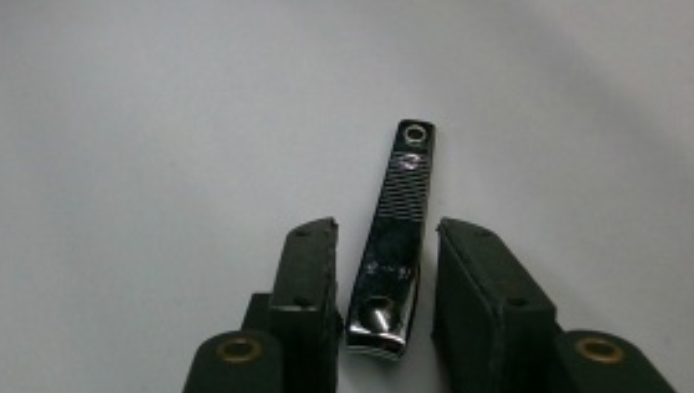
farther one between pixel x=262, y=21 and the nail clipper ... Pixel x=262, y=21
